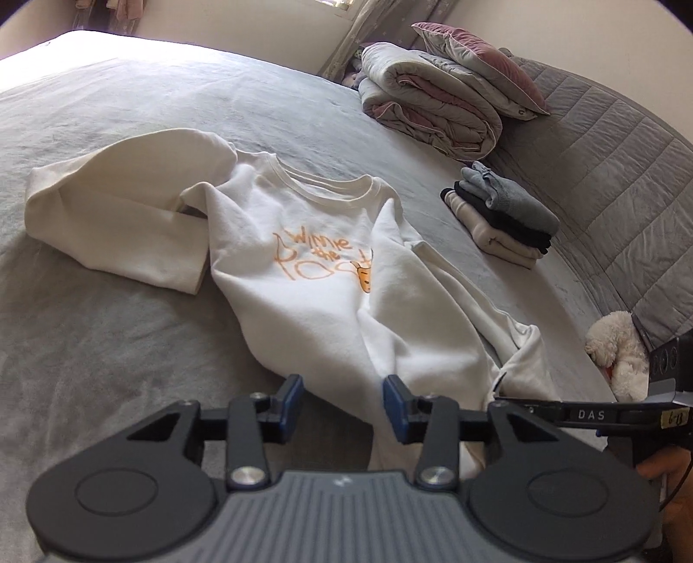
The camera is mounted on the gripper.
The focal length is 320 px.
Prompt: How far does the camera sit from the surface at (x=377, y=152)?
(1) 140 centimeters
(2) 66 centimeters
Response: (2)

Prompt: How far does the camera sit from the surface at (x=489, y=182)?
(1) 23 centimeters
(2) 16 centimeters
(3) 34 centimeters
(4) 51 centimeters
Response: (4)

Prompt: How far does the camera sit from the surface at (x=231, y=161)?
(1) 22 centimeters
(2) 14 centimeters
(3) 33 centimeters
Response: (3)

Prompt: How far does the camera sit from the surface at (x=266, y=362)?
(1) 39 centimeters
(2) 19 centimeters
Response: (2)

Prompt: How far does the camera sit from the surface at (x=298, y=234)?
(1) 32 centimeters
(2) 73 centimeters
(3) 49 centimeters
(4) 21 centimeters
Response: (1)

